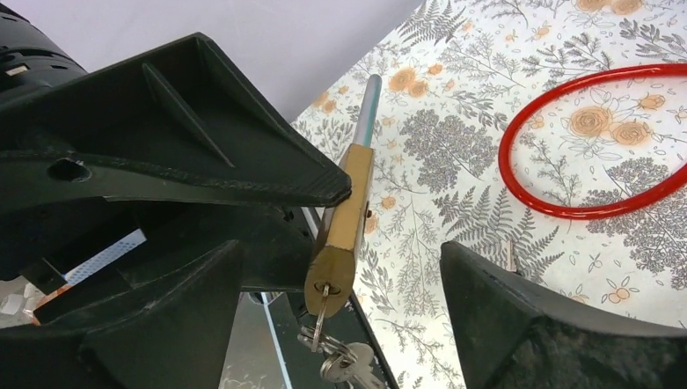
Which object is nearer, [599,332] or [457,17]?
[599,332]

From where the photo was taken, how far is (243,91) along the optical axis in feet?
0.439

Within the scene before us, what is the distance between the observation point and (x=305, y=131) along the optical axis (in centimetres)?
68.9

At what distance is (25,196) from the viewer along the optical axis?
108 mm

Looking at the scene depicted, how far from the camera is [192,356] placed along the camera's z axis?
0.100 meters

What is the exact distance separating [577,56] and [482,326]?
0.469 m

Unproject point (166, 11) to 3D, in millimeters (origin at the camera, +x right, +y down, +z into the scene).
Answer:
(-268, -277, 577)

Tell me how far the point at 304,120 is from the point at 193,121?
59.1 cm

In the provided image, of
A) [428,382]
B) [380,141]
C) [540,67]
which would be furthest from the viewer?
[380,141]

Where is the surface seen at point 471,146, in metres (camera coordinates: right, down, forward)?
(0.162, -0.060, 0.483)

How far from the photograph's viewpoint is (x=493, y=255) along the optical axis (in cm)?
40.7

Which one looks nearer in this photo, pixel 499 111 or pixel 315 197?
pixel 315 197

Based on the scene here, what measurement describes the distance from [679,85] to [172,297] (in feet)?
1.615

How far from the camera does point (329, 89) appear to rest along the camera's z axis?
0.703 meters

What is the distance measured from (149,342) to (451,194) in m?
0.427

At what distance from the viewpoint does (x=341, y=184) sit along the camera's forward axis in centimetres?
12.1

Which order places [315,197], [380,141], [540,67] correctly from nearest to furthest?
[315,197]
[540,67]
[380,141]

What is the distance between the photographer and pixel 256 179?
0.390 ft

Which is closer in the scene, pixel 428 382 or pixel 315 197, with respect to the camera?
pixel 315 197

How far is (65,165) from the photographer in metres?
0.106

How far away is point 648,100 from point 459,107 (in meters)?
0.204

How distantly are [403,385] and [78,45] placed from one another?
0.647 metres

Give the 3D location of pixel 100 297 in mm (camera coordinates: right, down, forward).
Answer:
(-100, 43, 154)
